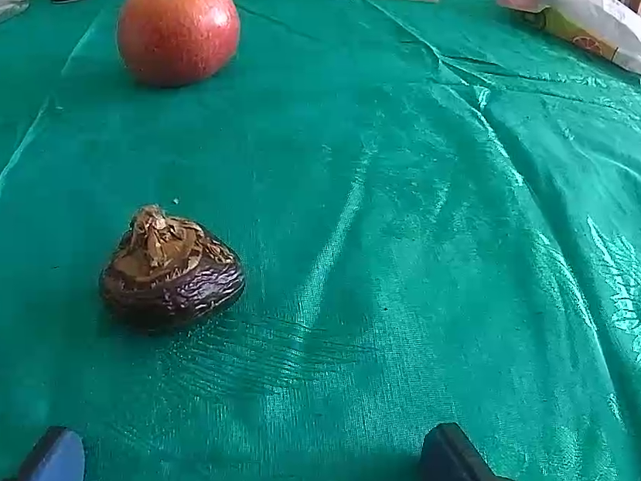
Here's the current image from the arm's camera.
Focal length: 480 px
Q1. Please tell me the depth of the dark wrinkled fruit as seen from the camera.
A1. approximately 4.9 in

Q2. Would you mind estimating how wide the dark wrinkled fruit is?
A2. approximately 1.4 in

Q3. Work out whether the green cloth or the red apple at (179, 23) is the more distant one.
A3. the red apple

